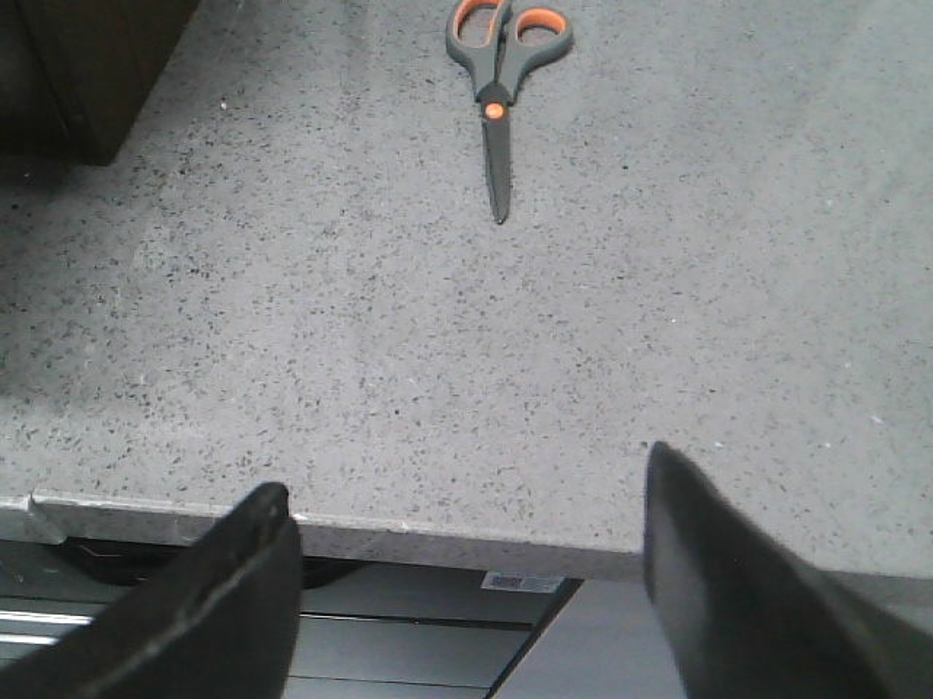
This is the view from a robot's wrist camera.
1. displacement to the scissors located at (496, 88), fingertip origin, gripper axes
Right 0.6 inches / up 2.3 inches / forward 13.3 inches
